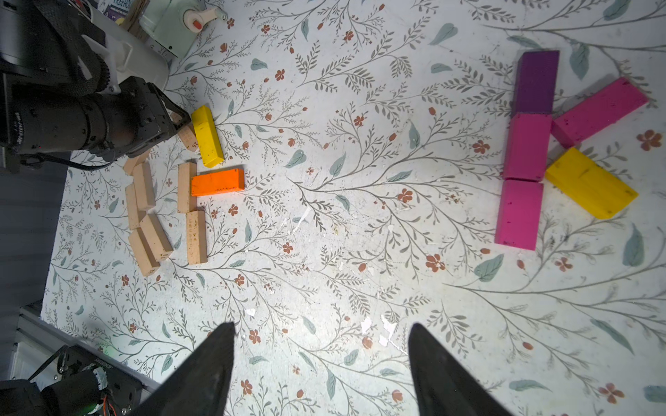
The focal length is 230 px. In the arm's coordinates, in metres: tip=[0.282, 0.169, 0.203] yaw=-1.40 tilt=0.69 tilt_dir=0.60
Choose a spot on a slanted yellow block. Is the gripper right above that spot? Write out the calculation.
Slanted yellow block: pixel (590, 181)
Spot straight below the gripper: (377, 275)
Offset right in the picture ≈ 0.193 m
Offset up in the picture ≈ 0.088 m
Picture right, in the arm's axes = (cos(yaw), sin(yaw)) = (cos(-1.40), sin(-1.40)) = (0.170, -0.985)
Picture up, in the arm's axes = (-sin(yaw), cos(yaw)) = (0.985, 0.170)
Move = offset right × picture right + offset up × picture up = 0.193 × (0.170, -0.985) + 0.088 × (0.985, 0.170) = (0.119, -0.175) m
New position = tip + move = (0.282, 0.169) + (0.119, -0.175) = (0.401, -0.006) m
Length of the move = √(0.119² + (-0.175)²) = 0.212 m
Lined up (within 0.02 m)? 0.212 ≥ 0.02, so no
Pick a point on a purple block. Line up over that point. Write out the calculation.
Purple block: pixel (536, 81)
Spot straight below the gripper: (377, 275)
Offset right in the picture ≈ 0.162 m
Offset up in the picture ≈ 0.184 m
Picture right, in the arm's axes = (cos(yaw), sin(yaw)) = (cos(-1.40), sin(-1.40)) = (0.170, -0.985)
Picture up, in the arm's axes = (-sin(yaw), cos(yaw)) = (0.985, 0.170)
Move = offset right × picture right + offset up × picture up = 0.162 × (0.170, -0.985) + 0.184 × (0.985, 0.170) = (0.209, -0.128) m
New position = tip + move = (0.282, 0.169) + (0.209, -0.128) = (0.491, 0.041) m
Length of the move = √(0.209² + (-0.128)²) = 0.245 m
Lined up before the move (within 0.02 m)? 0.245 ≥ 0.02, so no
